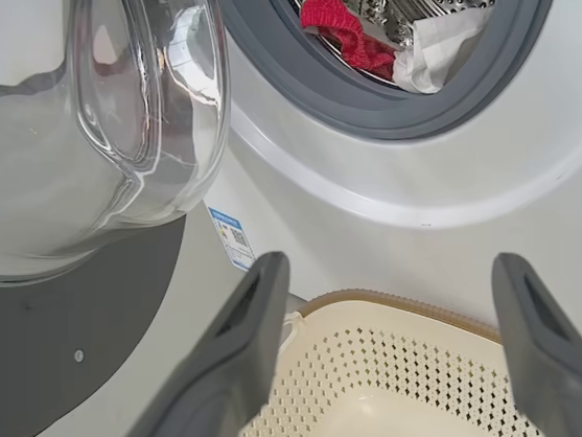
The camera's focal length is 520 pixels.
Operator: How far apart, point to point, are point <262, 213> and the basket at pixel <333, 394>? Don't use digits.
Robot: Eight inches.
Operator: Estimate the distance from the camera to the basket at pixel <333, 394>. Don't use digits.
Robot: Twenty-two inches.
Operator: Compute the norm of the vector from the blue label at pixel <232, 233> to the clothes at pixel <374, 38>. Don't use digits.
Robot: Thirteen inches.
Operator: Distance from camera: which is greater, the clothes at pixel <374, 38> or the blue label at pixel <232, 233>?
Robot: The blue label.
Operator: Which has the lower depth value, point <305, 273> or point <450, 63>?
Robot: Point <450, 63>.
